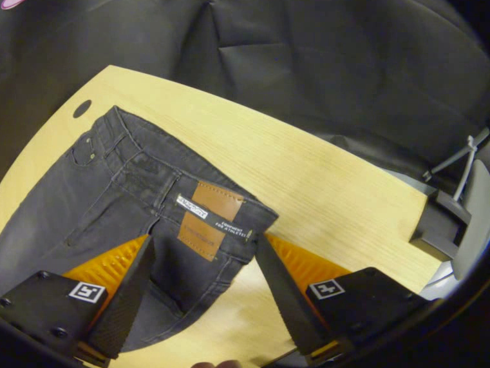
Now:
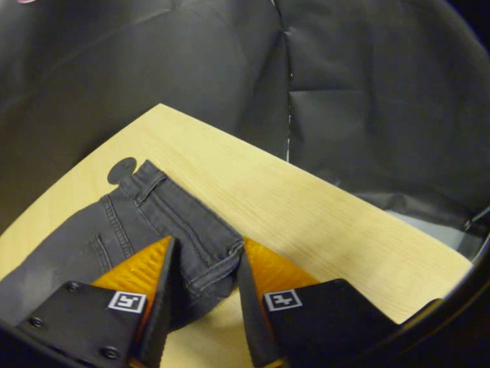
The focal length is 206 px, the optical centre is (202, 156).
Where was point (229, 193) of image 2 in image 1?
[137, 104]
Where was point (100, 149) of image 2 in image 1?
[68, 103]
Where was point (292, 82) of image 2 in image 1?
[220, 40]
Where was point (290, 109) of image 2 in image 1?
[222, 61]
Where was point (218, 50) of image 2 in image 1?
[151, 23]
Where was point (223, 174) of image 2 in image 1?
[136, 96]
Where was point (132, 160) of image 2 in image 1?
[90, 102]
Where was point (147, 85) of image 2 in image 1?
[98, 55]
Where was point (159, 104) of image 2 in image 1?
[109, 65]
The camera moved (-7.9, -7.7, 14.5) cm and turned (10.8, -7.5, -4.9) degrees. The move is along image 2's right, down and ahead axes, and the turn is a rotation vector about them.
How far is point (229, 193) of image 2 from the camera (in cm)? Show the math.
Same point in image 1: (137, 104)
Lens distortion: too large to triangulate
Depth ≈ 18.3 cm
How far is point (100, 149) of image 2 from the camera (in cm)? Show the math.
Same point in image 1: (68, 103)
Lens distortion: too large to triangulate
Depth ≈ 36.4 cm
